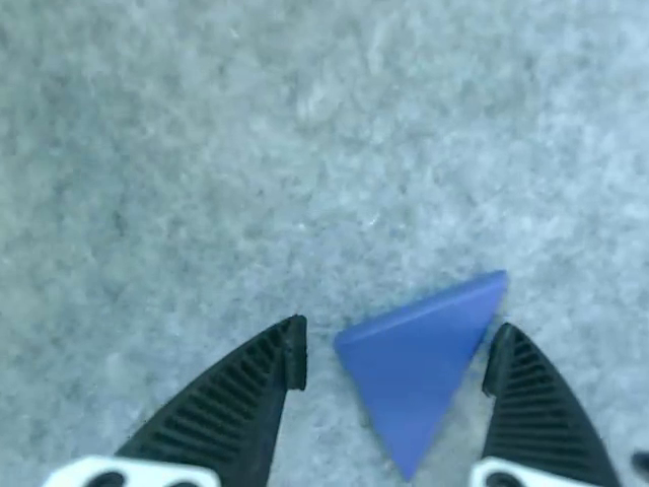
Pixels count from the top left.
(1) So how far away from us is the spot at pixel <129, 391> in this picture? Tell me briefly.
Solution: The camera is 14.8 cm from the spot at pixel <129, 391>.
(2) Find the depth of the spot at pixel <253, 285>. Tell me briefly.
Solution: The camera is 13.0 cm from the spot at pixel <253, 285>.
(3) How distant is the spot at pixel <253, 285> from the spot at pixel <384, 431>? Tell me briefly.
Solution: Close to 5.4 cm.
(4) How far from the camera would you say the spot at pixel <41, 87> is? Tell me briefly.
Solution: 12.6 cm, roughly.
(5) Find out if the spot at pixel <384, 431> is farther than 30 cm from the camera
True or false?
Solution: false
(6) How far away does the spot at pixel <481, 204> sit from the point where this was shot? Tell me briefly.
Solution: About 11.2 cm.
(7) Are the camera and the spot at pixel <611, 291> separated by more than 7 cm? True or false?
Solution: true
(8) what is distance of the spot at pixel <600, 235> to the camera
Tell me briefly.
Solution: Somewhere near 10.9 cm.
